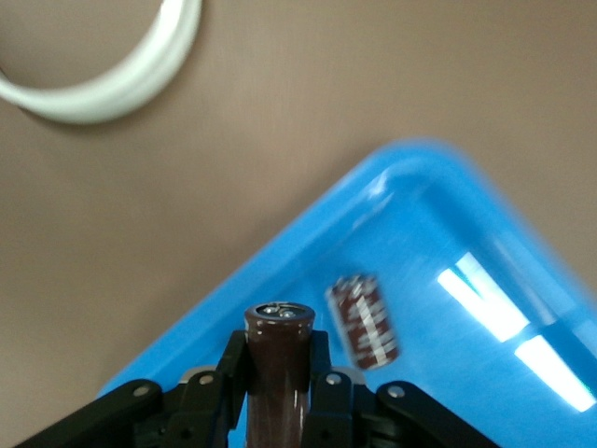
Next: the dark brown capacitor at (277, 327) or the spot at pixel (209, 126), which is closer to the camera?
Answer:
dark brown capacitor at (277, 327)
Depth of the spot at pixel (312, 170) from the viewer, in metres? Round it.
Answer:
0.22
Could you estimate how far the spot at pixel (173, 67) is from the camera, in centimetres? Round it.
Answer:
22
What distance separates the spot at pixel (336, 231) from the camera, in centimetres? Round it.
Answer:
20
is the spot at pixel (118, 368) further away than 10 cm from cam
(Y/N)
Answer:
Y
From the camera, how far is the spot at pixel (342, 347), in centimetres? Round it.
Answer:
22
